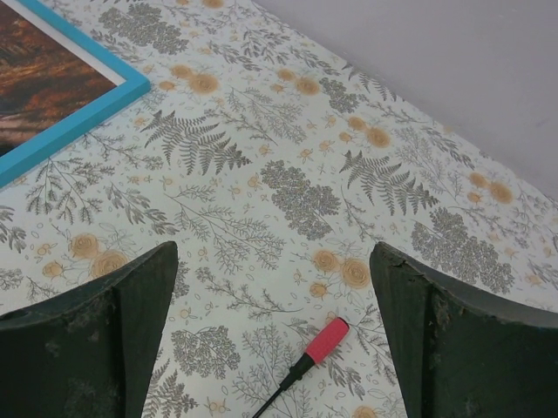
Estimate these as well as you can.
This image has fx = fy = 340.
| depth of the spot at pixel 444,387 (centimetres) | 8.6 |
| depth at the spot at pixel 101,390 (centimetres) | 8.6 |
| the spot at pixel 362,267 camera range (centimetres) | 43.4 |
